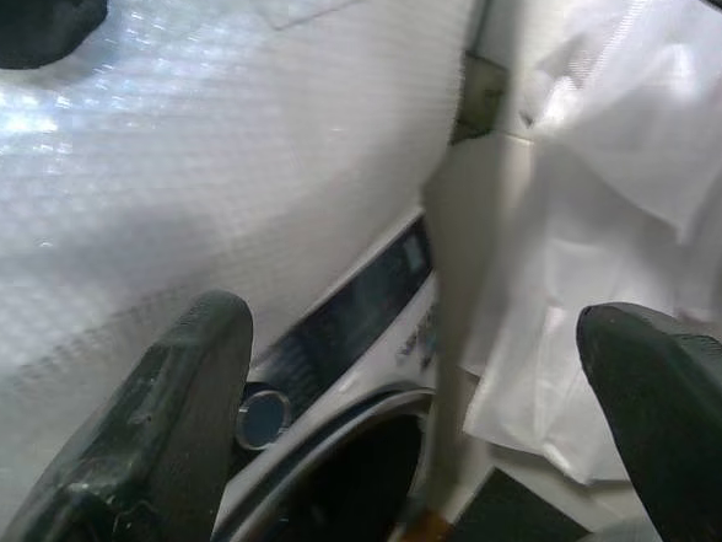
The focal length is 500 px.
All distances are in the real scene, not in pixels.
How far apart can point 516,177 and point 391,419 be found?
1.077 feet

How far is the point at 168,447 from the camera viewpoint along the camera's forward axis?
62 millimetres

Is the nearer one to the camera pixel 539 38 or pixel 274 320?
pixel 274 320

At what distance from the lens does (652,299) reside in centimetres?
44.5

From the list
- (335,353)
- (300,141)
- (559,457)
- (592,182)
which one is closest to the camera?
(300,141)

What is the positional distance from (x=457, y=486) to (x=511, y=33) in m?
0.785

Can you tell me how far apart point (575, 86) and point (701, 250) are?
185mm

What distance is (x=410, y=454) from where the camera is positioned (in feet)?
2.311

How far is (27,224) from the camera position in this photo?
0.206 m

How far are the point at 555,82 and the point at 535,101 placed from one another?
0.030m

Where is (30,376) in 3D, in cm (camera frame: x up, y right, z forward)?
(-5.1, -15.8, 24.0)

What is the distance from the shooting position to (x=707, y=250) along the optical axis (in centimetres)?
40.9

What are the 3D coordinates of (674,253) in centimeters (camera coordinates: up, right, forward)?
(1.5, 26.9, 41.9)

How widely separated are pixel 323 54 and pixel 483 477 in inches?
32.02

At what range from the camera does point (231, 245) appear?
298 mm

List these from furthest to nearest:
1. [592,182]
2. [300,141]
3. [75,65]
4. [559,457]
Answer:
1. [559,457]
2. [592,182]
3. [300,141]
4. [75,65]

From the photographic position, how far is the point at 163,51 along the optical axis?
21.7cm

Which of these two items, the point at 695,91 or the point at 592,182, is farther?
the point at 592,182

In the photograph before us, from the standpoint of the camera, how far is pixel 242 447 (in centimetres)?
40.9

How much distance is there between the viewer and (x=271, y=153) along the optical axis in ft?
0.941

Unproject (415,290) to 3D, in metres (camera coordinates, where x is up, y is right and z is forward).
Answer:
(-0.023, 0.063, 0.580)

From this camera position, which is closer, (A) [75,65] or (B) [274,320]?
(A) [75,65]

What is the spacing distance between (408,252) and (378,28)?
0.279 m
